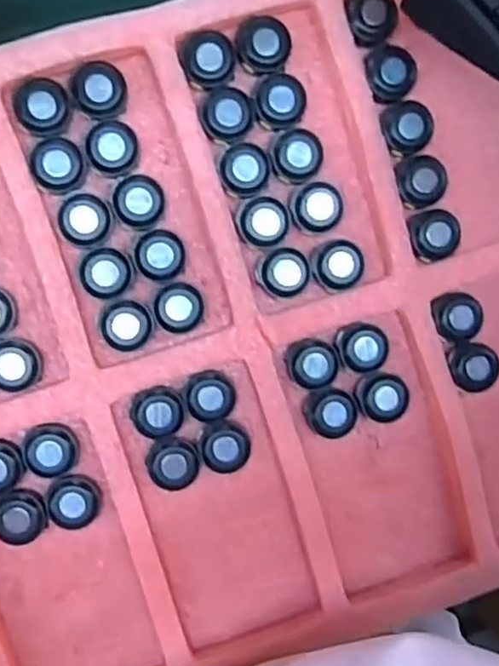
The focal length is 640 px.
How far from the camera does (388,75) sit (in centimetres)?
36.5

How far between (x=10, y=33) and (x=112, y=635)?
1.123 feet

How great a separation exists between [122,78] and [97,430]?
0.627 feet

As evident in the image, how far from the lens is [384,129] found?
36.9 cm

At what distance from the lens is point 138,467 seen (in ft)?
1.202

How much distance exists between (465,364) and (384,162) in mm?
126

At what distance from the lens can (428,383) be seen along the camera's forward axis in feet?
1.258

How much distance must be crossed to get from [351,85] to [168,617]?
1.037 feet

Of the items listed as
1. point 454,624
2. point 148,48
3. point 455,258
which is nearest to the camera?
point 148,48

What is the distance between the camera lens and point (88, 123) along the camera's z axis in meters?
0.351

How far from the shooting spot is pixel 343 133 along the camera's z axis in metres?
0.370

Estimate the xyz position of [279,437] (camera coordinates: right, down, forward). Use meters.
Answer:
(0.017, 0.060, 0.369)

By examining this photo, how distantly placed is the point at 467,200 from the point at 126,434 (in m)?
0.242

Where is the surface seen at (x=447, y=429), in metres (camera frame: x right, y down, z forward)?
(0.117, 0.057, 0.382)

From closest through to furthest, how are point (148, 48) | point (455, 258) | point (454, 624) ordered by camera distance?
1. point (148, 48)
2. point (455, 258)
3. point (454, 624)

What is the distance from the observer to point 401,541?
1.285 ft

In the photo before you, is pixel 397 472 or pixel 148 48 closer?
pixel 148 48

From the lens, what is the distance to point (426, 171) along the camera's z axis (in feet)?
1.214

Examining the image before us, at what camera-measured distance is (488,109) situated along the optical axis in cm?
38.6

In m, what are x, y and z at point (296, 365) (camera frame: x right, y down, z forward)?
(0.027, 0.019, 0.366)

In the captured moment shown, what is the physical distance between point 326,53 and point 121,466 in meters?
0.259

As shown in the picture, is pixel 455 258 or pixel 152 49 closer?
pixel 152 49

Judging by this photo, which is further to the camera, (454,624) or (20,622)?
(454,624)
